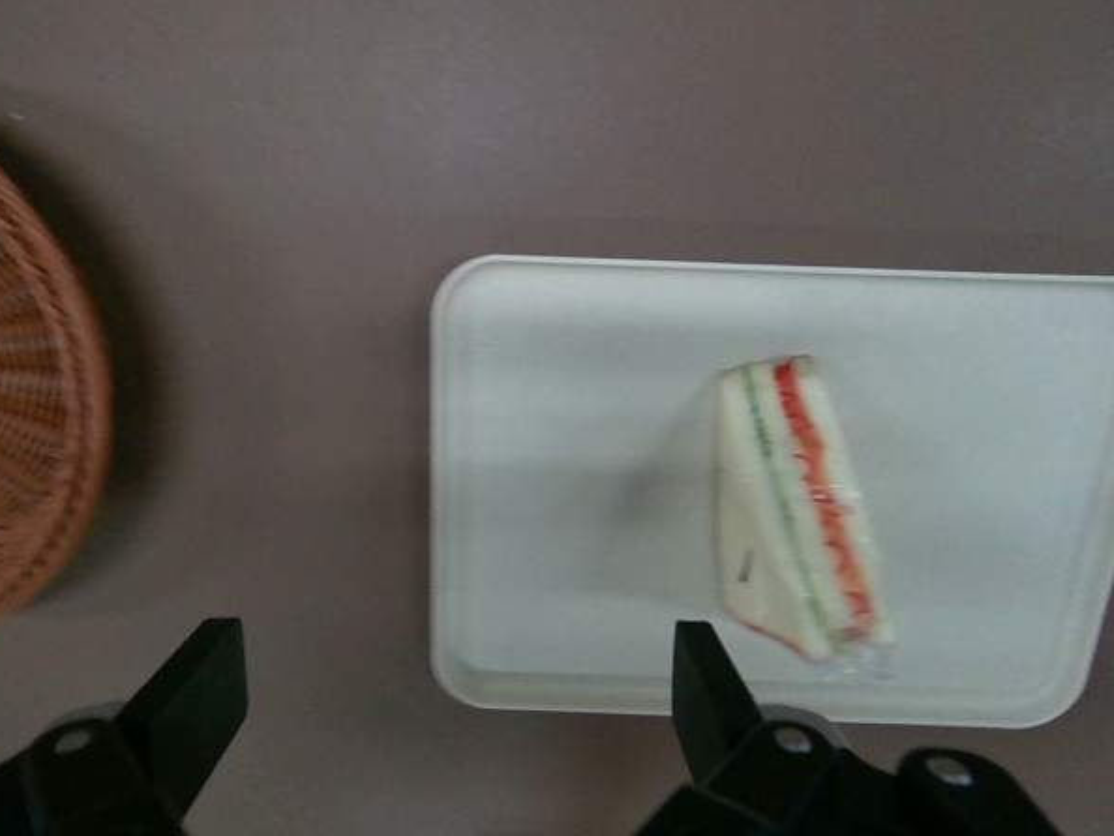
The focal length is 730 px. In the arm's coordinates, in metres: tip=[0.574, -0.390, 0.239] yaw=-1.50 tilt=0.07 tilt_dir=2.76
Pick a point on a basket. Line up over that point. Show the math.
Basket: at (12, 368)
Where the gripper would land: (507, 394)
Error right in the image ≈ -0.258 m
Error up in the image ≈ 0.018 m
Image right, in the arm's axes = (cos(yaw), sin(yaw)) = (cos(-1.50), sin(-1.50)) = (0.071, -0.997)
Image up, in the arm's axes = (-sin(yaw), cos(yaw)) = (0.997, 0.071)
Move = error right * image right + error up * image up = -0.258 * (0.071, -0.997) + 0.018 * (0.997, 0.071) = (0.000, 0.259) m
Goal = tip + move = (0.574, -0.390) + (0.000, 0.259) = (0.574, -0.131) m
Length of the move = sqrt(0.000^2 + 0.259^2) = 0.259 m
Lined up before the move (within 0.02 m)? 0.259 >= 0.02, so no
